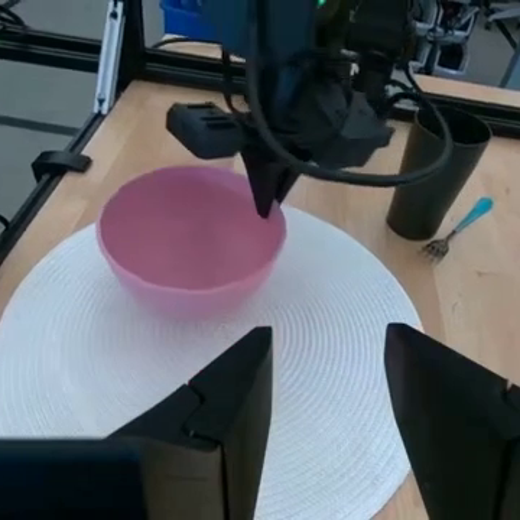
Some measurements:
Measured along the approach axis, the fingertips are short of the dark cup by 15 in.
The left/right displacement of the dark cup relative to the tool tip is 5 in to the right.
